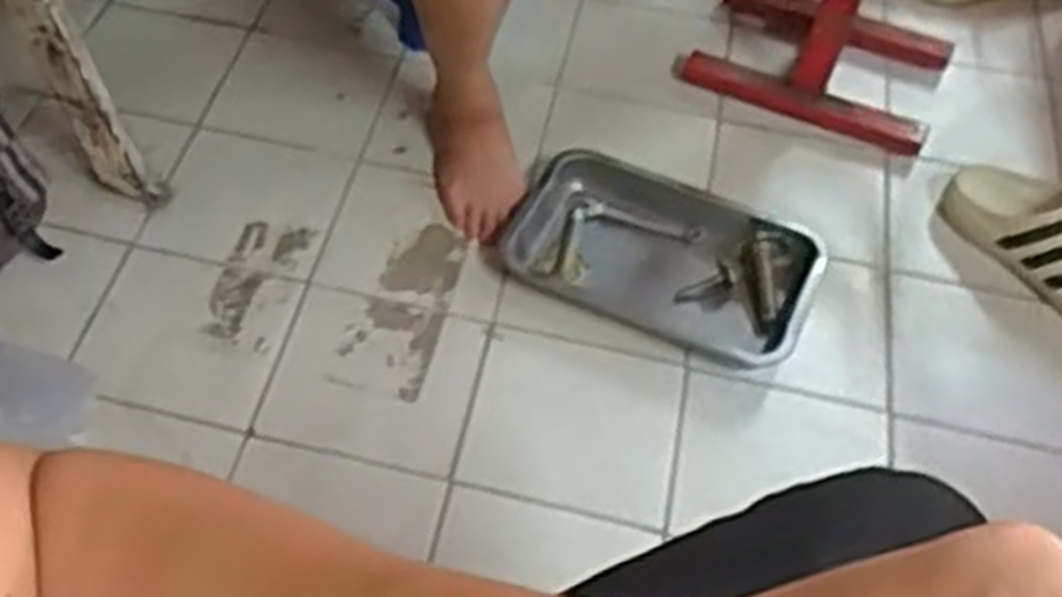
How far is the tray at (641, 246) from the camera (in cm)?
135.0
